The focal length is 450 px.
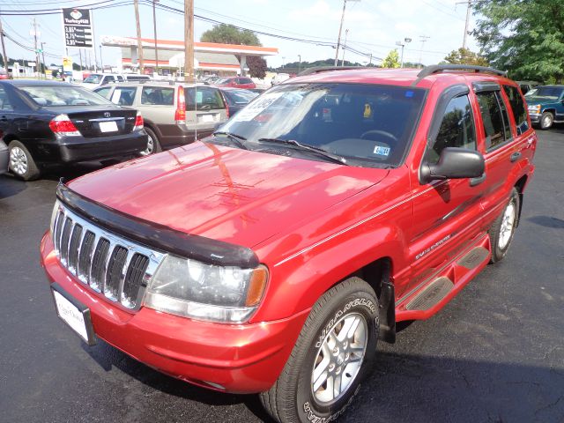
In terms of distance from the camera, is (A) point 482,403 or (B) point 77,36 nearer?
(A) point 482,403

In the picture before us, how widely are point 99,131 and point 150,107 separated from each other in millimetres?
2635

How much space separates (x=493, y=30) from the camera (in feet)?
87.6

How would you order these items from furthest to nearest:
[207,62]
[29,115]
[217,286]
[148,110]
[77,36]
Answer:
[207,62] → [77,36] → [148,110] → [29,115] → [217,286]

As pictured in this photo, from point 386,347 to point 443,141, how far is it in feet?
4.82

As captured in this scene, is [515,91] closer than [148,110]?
Yes

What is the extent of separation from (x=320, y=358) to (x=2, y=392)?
6.01 ft

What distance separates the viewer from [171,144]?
31.5 feet

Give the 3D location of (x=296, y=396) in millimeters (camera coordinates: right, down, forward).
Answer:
(69, 876, 2119)

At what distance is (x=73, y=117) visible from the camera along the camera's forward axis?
6797 mm

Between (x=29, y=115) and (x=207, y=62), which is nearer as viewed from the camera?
(x=29, y=115)

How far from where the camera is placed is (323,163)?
2742mm

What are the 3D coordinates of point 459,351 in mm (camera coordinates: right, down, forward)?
(1234, 971, 3104)

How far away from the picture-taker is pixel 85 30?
3428cm

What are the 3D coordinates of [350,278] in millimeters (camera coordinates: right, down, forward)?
(352, 343, 2301)

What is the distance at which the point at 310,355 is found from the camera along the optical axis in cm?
211

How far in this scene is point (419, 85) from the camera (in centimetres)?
308

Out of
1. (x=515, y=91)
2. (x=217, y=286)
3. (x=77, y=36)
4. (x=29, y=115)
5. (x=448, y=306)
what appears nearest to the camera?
(x=217, y=286)

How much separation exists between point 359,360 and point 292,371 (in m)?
0.66

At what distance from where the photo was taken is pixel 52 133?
22.1 feet

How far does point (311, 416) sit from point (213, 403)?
2.02 feet

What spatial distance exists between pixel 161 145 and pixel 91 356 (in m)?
7.23

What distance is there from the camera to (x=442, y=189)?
2.89 meters
